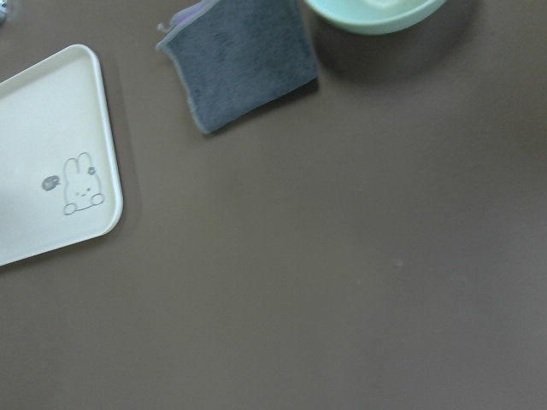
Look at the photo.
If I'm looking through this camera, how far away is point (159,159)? Point (159,159) is at a depth of 39.3 cm.
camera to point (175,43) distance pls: The camera depth at point (175,43) is 37.7 cm.
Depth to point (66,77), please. The distance between the lens and point (66,77) is 44.7 cm.
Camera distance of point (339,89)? Along the camera's viewing axis, point (339,89) is 33.4 cm out.
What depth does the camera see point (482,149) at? Point (482,149) lies at roughly 29.2 cm from the camera.
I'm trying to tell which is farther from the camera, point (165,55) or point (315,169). Ranking point (165,55) and point (315,169) by depth, the farther comes out as point (165,55).
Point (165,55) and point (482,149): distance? Point (165,55) and point (482,149) sit about 30.9 cm from each other.
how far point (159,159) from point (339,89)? The straight-line distance between point (159,159) and point (339,89) is 18.7 cm.
